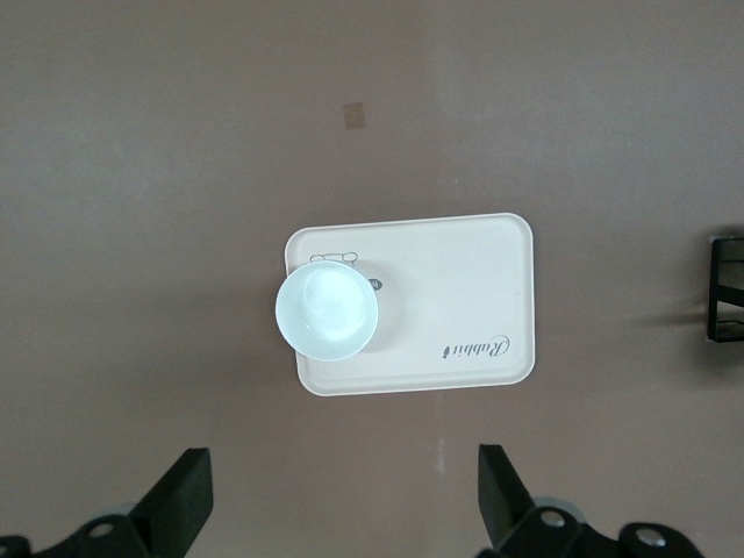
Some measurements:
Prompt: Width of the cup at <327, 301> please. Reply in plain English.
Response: About 12 centimeters, judging by the image.

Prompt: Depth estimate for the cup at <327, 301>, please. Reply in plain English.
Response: 56 centimeters.

